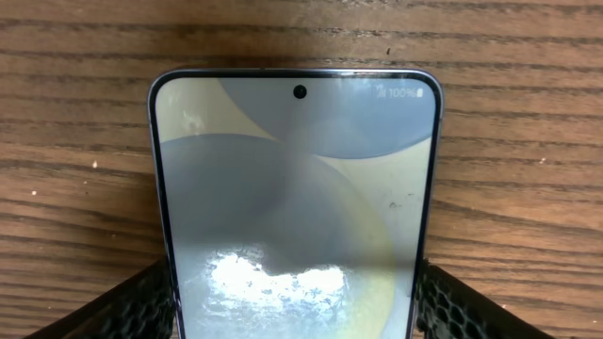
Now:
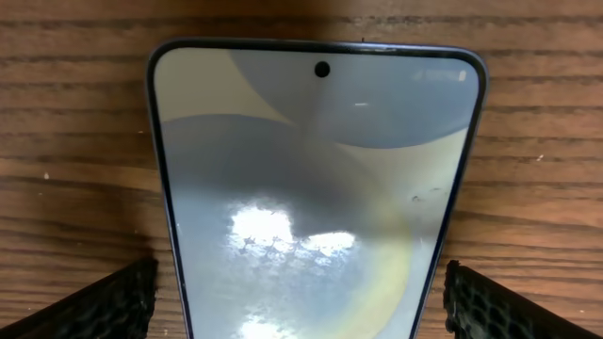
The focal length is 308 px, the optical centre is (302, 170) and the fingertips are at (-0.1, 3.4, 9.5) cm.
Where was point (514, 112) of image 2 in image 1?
[517, 118]
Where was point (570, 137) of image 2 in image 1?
[567, 142]
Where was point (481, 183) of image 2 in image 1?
[493, 183]
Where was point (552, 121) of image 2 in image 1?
[550, 126]
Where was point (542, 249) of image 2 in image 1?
[551, 252]
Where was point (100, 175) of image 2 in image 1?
[142, 165]
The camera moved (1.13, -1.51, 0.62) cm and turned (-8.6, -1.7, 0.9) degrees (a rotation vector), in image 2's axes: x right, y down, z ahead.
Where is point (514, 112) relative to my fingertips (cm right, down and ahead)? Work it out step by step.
Same point in image 1: (517, 118)
Lens distortion: small
Without the rotation = (517, 118) rotated by (8.6, 1.7, -0.9) degrees = (538, 63)
Disparity in y = 63 - 112 = -49 px
Pixels from centre = 63 - 170 = -107 px
Depth = (focal length × move down - pixels from centre × move ahead) / disparity = (308 × (-1.51) - (-107) × 0.62) / (-49) = (-465.08 - (-66.34)) / (-49) = -398.74 / (-49) = 8.1 cm
Right of the camera = (x - centre x) × depth / focal length = (514 - 302) × 8.1 / 308 = 5.6 cm
Down from the camera = (y - centre y) × depth / focal length = (112 - 170) × 8.1 / 308 = -1.5 cm
Offset = (right, down, depth) - fingertips = (5.6, -1.5, 8.1) - (-0.1, 3.4, 9.5) = (5.7, -4.9, -1.4) cm
Would closing now pinch that exact spot? no
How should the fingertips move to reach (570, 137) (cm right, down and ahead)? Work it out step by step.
Same point in image 1: (567, 142)
Lens distortion: small
Without the rotation = (567, 142) rotated by (8.6, 1.7, -0.9) degrees = (590, 88)
Disparity in y = 88 - 137 = -49 px
Pixels from centre = 88 - 170 = -82 px
Depth = (focal length × move down - pixels from centre × move ahead) / disparity = (308 × (-1.51) - (-82) × 0.62) / (-49) = (-465.08 - (-50.84)) / (-49) = -414.24 / (-49) = 8.5 cm
Right of the camera = (x - centre x) × depth / focal length = (570 - 302) × 8.5 / 308 = 7.4 cm
Down from the camera = (y - centre y) × depth / focal length = (137 - 170) × 8.5 / 308 = -0.9 cm
Offset = (right, down, depth) - fingertips = (7.4, -0.9, 8.5) - (-0.1, 3.4, 9.5) = (7.5, -4.3, -1.0) cm
Would closing now pinch that exact spot? no
